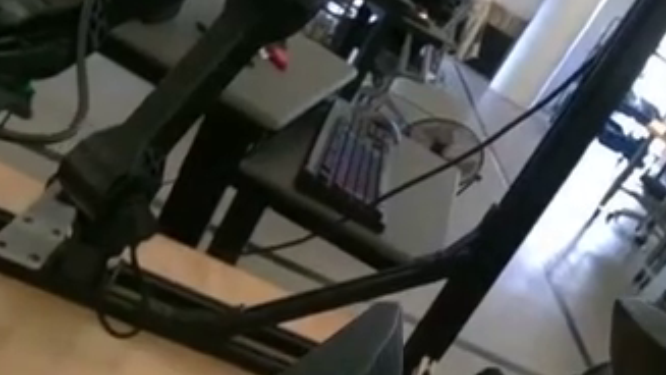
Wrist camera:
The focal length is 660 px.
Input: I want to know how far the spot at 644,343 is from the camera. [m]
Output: 0.08 metres
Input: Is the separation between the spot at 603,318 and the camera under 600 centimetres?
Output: yep
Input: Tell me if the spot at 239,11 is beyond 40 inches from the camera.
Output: nope
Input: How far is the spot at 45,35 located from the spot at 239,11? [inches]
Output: 8 inches
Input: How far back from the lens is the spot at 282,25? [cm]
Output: 66 centimetres
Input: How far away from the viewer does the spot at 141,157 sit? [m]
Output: 0.67 metres
